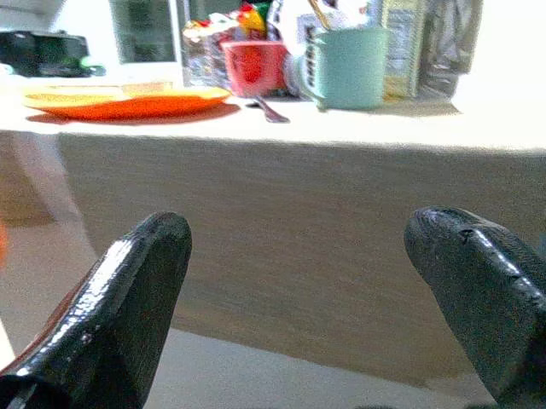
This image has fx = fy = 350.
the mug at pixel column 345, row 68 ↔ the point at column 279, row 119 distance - 4.5 inches.
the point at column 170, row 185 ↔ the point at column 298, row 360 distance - 6.9 inches.
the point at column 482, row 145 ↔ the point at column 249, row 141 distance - 5.2 inches.
